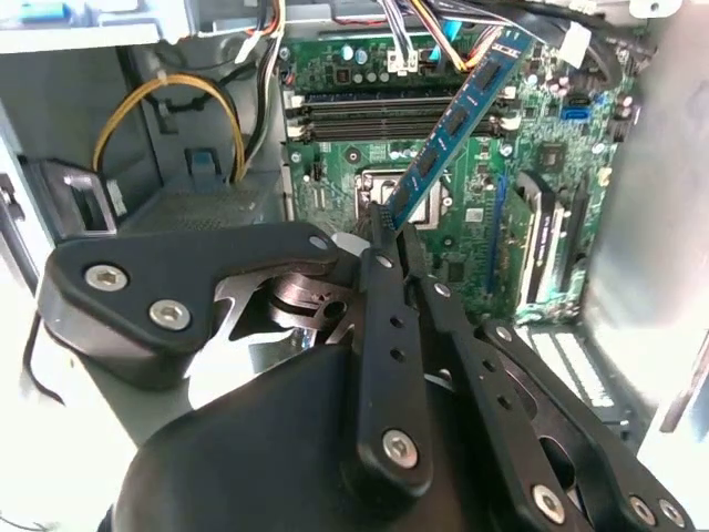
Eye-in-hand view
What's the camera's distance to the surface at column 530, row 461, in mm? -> It's about 74 millimeters away.
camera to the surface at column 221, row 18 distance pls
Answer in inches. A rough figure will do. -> Somewhere near 7 inches.
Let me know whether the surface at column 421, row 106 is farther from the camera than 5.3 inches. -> yes
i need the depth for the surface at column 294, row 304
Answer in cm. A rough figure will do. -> About 11 centimeters.
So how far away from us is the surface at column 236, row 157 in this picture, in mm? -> 314 millimeters from the camera.
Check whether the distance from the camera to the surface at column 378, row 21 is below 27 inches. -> yes
